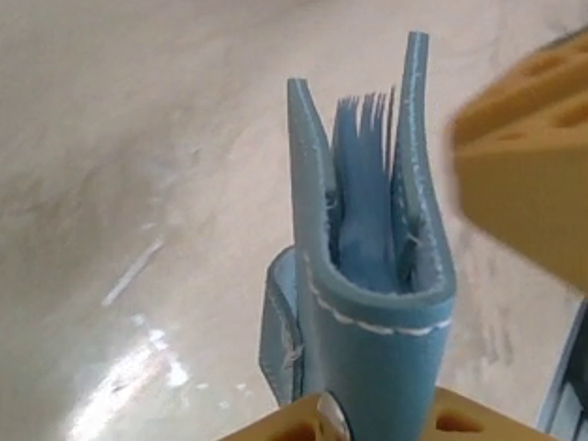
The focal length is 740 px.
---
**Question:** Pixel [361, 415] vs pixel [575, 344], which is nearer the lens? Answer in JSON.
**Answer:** {"answer": "pixel [361, 415]"}

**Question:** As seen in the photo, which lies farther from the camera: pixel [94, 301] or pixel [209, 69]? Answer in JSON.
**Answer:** {"answer": "pixel [209, 69]"}

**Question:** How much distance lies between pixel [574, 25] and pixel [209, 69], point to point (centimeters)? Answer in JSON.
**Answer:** {"answer_cm": 32.0}

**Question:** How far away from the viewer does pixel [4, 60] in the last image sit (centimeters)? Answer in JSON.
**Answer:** {"answer_cm": 18.4}

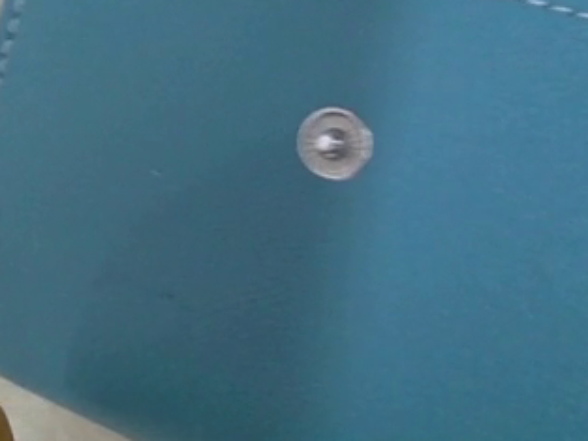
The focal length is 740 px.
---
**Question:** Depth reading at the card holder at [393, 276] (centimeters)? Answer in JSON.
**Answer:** {"answer_cm": 8.7}

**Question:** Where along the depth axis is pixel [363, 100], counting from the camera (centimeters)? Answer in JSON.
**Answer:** {"answer_cm": 8.6}

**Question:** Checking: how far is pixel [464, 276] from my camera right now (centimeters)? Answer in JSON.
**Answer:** {"answer_cm": 8.4}

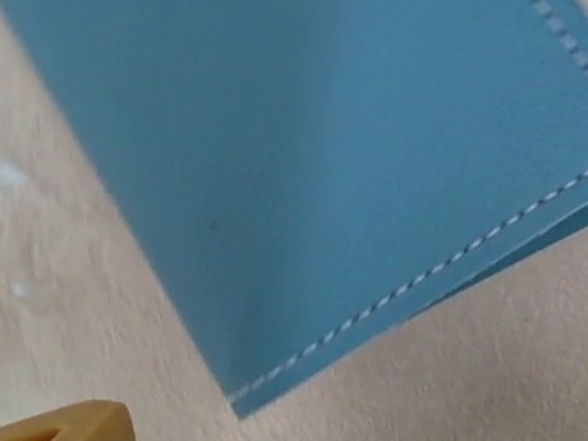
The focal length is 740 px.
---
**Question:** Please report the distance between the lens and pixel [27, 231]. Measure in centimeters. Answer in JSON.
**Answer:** {"answer_cm": 14.1}

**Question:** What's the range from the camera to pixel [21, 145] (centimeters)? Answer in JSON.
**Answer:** {"answer_cm": 13.9}

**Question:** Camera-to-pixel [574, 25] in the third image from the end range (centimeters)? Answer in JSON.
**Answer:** {"answer_cm": 45.8}

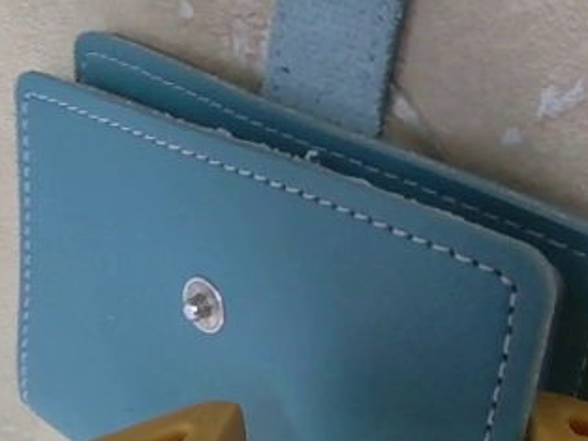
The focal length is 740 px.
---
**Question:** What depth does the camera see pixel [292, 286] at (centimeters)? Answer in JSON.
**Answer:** {"answer_cm": 9.8}

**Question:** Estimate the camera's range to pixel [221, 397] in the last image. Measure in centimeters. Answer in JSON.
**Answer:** {"answer_cm": 11.4}

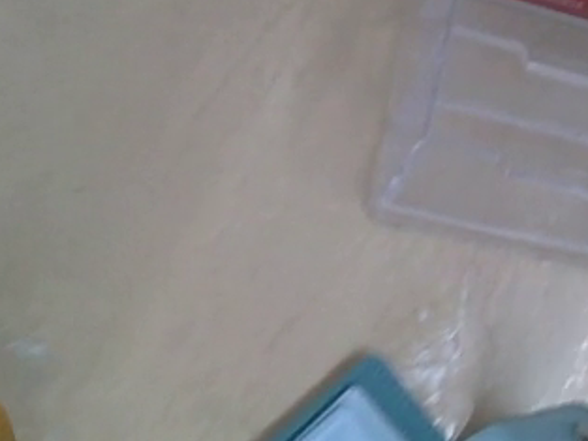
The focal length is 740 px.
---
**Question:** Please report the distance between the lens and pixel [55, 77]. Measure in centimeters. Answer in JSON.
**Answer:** {"answer_cm": 23.7}

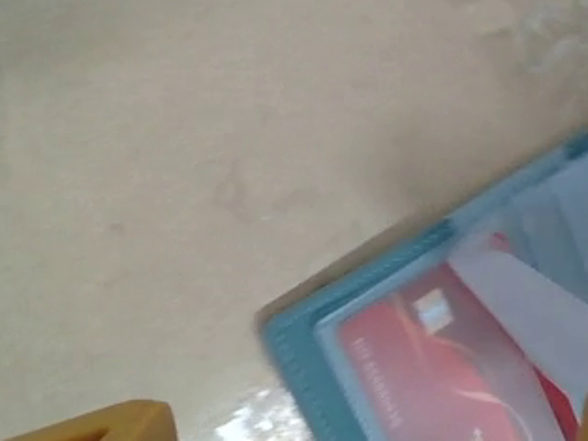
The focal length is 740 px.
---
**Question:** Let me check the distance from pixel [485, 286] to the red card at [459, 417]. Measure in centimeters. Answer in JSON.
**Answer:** {"answer_cm": 4.3}

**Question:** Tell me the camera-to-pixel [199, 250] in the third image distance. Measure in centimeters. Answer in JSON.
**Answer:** {"answer_cm": 11.1}

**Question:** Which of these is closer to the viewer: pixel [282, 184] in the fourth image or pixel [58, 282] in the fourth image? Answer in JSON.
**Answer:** {"answer": "pixel [282, 184] in the fourth image"}

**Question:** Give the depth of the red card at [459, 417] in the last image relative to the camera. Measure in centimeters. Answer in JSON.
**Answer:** {"answer_cm": 21.4}

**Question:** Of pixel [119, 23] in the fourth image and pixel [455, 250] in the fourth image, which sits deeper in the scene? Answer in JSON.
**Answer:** {"answer": "pixel [119, 23] in the fourth image"}

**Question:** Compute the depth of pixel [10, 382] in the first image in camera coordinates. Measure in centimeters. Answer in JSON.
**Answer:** {"answer_cm": 18.1}

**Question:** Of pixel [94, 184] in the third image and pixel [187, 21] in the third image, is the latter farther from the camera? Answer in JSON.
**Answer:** {"answer": false}

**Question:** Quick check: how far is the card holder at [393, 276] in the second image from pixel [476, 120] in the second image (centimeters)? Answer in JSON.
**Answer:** {"answer_cm": 2.1}

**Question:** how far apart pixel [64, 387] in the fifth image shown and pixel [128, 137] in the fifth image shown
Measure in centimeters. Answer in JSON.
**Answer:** {"answer_cm": 7.8}

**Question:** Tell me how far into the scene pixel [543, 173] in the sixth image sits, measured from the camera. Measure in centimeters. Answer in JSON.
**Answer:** {"answer_cm": 20.7}

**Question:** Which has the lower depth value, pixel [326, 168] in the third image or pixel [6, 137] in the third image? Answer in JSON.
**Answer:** {"answer": "pixel [326, 168] in the third image"}

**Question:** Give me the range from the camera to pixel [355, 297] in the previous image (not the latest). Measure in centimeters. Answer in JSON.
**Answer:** {"answer_cm": 24.1}

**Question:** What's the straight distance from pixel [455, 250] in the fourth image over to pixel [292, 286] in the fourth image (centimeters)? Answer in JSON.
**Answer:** {"answer_cm": 2.6}

